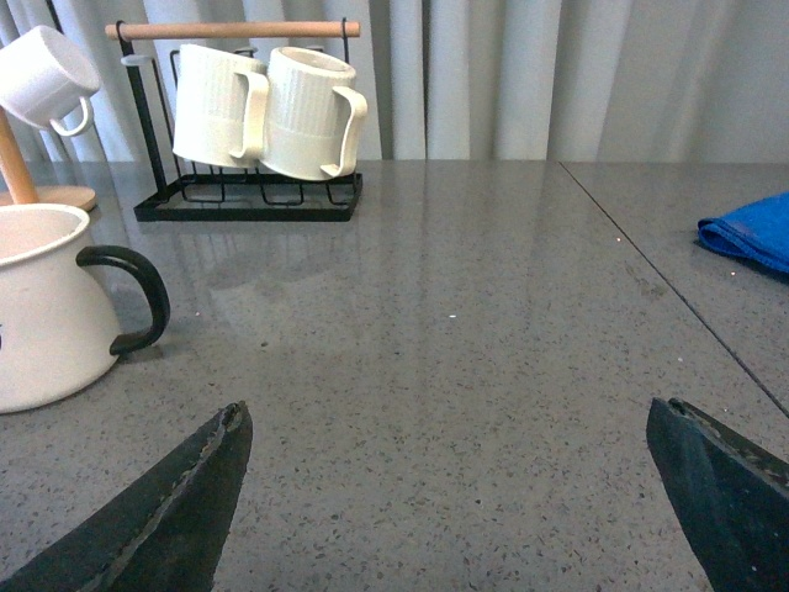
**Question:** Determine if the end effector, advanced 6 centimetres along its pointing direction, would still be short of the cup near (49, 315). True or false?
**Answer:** true

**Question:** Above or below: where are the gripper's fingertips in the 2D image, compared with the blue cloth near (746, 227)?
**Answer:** below

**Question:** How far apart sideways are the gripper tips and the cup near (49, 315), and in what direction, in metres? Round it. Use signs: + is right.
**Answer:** -0.18

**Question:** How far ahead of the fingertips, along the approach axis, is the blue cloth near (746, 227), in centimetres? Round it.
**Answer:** 31

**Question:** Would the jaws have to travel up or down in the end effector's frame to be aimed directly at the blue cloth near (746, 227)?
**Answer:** down

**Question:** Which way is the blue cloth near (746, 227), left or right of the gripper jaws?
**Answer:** right

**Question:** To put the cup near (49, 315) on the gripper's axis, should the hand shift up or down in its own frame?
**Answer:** down

